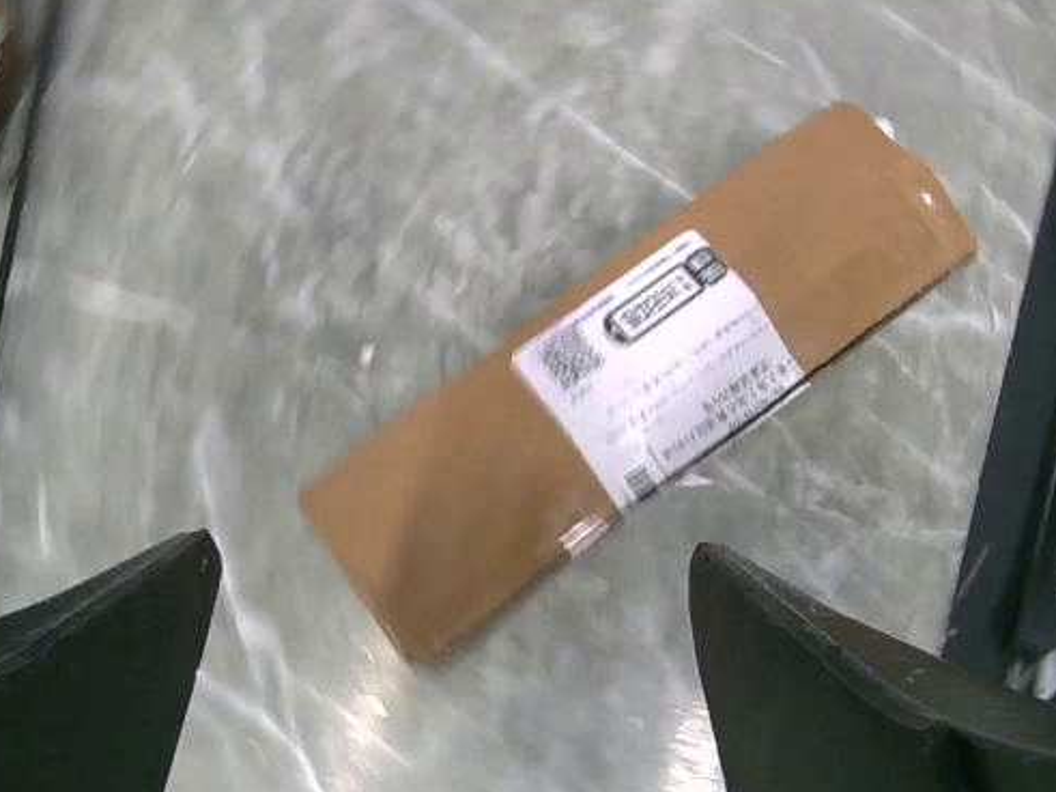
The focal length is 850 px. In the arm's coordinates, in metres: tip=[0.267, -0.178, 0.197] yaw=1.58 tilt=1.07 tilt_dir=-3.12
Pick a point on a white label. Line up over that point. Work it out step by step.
White label: at (661, 360)
Where the gripper would land: (479, 589)
Error right in the image ≈ 0.057 m
Error up in the image ≈ 0.072 m
Image right, in the arm's axes = (cos(yaw), sin(yaw)) = (cos(1.58), sin(1.58)) = (-0.009, 1.000)
Image up, in the arm's axes = (-sin(yaw), cos(yaw)) = (-1.000, -0.009)
Move = error right × image right + error up × image up = 0.057 × (-0.009, 1.000) + 0.072 × (-1.000, -0.009) = (-0.073, 0.056) m
New position = tip + move = (0.267, -0.178) + (-0.073, 0.056) = (0.194, -0.122) m
Distance to move = √((-0.073)² + 0.056²) = 0.092 m
Lined up before the move (within 0.02 m)? 0.092 ≥ 0.02, so no
